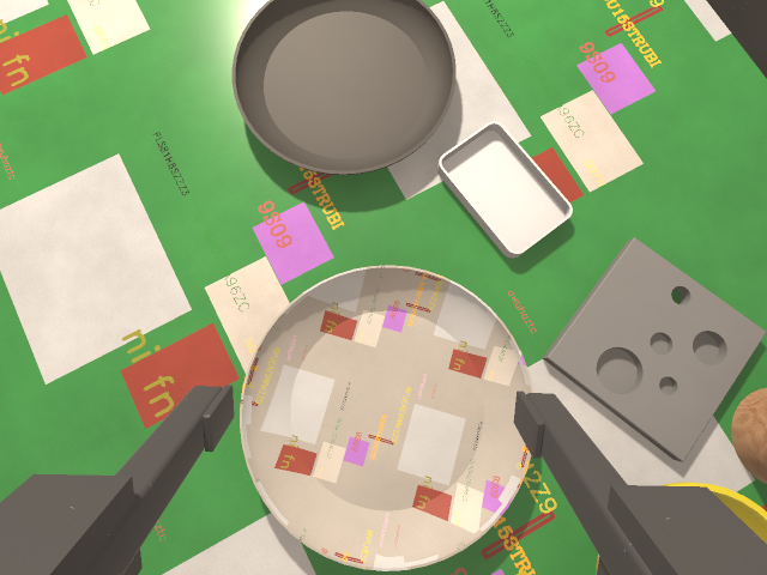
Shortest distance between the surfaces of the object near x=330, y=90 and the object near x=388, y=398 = 6 centimeters
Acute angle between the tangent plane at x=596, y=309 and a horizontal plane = 0 deg
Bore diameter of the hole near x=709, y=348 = 2 centimeters
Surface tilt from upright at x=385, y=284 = 54 deg
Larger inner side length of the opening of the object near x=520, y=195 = 7 centimeters
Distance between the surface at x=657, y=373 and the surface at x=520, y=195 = 12 centimeters
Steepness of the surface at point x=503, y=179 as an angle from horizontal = 0 deg
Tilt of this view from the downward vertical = 11 deg
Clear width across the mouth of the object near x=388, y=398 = 15 centimeters
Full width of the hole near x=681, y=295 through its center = 1 centimeter
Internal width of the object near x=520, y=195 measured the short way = 4 centimeters
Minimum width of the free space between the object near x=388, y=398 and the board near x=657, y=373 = 2 centimeters
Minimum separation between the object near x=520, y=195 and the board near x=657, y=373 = 4 centimeters
